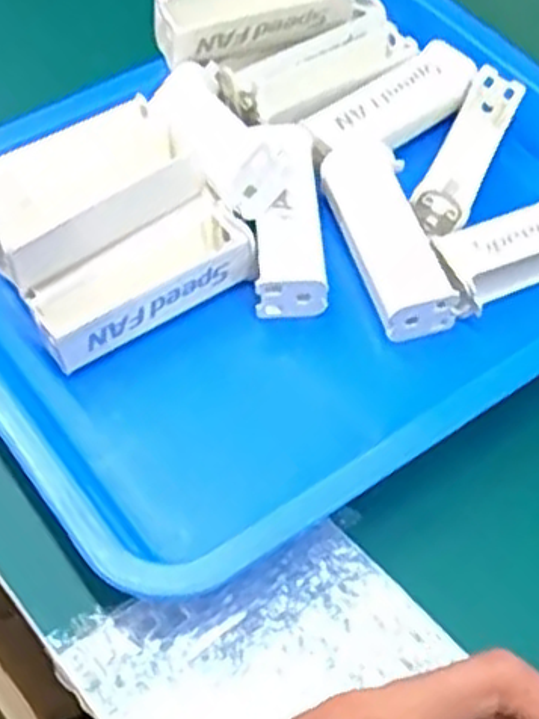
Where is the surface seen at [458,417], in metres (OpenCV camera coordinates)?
(0.076, 0.023, 0.370)

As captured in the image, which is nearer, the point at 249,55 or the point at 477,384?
the point at 477,384

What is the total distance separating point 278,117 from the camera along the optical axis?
0.486 meters

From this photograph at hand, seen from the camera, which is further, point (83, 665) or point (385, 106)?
point (385, 106)

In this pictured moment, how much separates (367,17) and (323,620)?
342 mm

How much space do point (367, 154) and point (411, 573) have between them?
21.1cm

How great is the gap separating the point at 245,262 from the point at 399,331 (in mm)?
78

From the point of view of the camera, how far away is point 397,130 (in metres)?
0.497

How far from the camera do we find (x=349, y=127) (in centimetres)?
48.6

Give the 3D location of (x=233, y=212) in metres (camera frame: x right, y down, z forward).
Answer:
(-0.016, -0.067, 0.435)

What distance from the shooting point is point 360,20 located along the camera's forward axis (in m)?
0.530

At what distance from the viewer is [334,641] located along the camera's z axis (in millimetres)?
347

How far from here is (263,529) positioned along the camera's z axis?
34.2 centimetres

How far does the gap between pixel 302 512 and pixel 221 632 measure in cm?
5.6

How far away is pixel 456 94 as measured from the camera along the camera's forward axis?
1.671 feet

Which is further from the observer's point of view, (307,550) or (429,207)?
(429,207)

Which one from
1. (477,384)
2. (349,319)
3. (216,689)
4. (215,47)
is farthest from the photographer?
(215,47)

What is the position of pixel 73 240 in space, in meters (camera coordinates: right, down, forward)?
(-0.084, -0.050, 0.413)

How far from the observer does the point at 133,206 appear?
42.6cm

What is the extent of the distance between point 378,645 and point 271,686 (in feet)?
0.143

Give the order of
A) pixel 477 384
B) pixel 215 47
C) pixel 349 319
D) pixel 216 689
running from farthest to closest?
pixel 215 47 → pixel 349 319 → pixel 477 384 → pixel 216 689

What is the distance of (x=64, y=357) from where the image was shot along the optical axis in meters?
0.407

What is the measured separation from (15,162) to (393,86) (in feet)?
0.650
